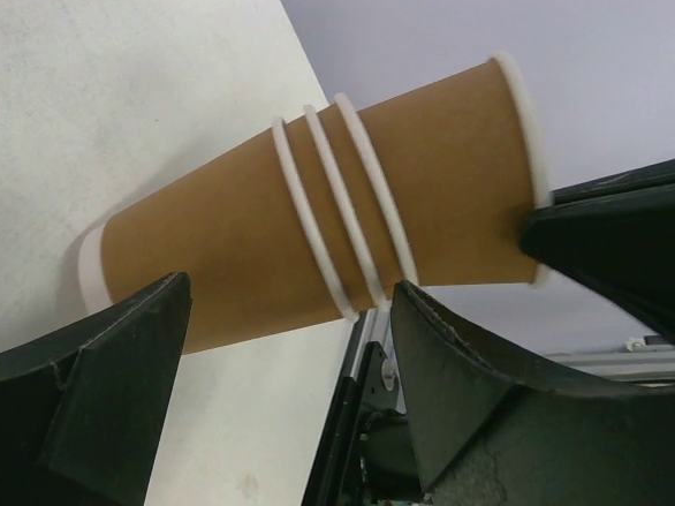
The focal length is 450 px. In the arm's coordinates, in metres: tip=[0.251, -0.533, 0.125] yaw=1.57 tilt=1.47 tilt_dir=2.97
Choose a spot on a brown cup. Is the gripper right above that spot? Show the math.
Brown cup: at (456, 145)
Spot straight below the gripper: (288, 286)
Gap right in the picture ≈ -0.009 m, ignoring height (the point only appears right of the landing spot because of the viewpoint)
Gap up in the picture ≈ 0.027 m
Picture right, in the arm's axes = (cos(yaw), sin(yaw)) = (cos(1.57), sin(1.57)) = (0.001, 1.000)
Picture up, in the arm's axes = (-sin(yaw), cos(yaw)) = (-1.000, 0.001)
Move = gap right × picture right + gap up × picture up = -0.009 × (0.001, 1.000) + 0.027 × (-1.000, 0.001) = (-0.027, -0.009) m
Target = tip + move = (0.251, -0.533) + (-0.027, -0.009) = (0.224, -0.542) m
Length of the move = √((-0.027)² + (-0.009)²) = 0.028 m
Lined up (within 0.02 m)? 0.028 ≥ 0.02, so no
